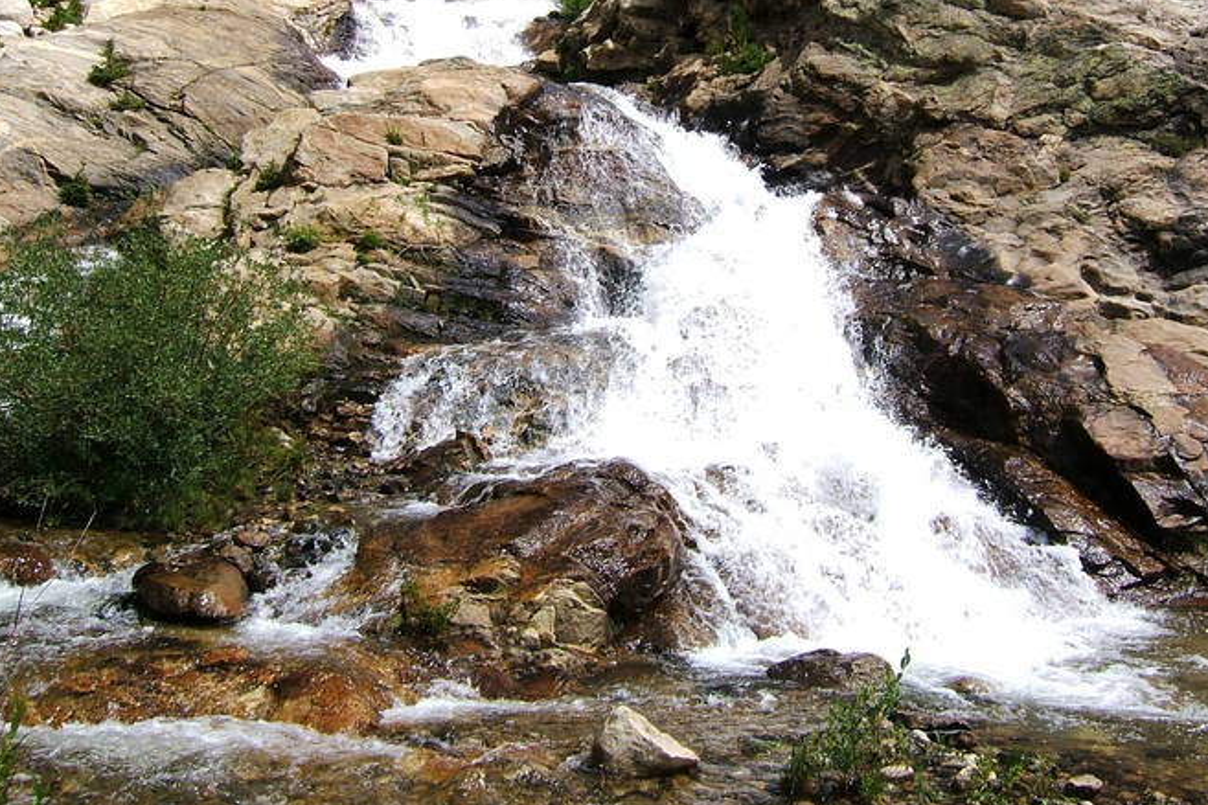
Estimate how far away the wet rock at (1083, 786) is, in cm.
606.8
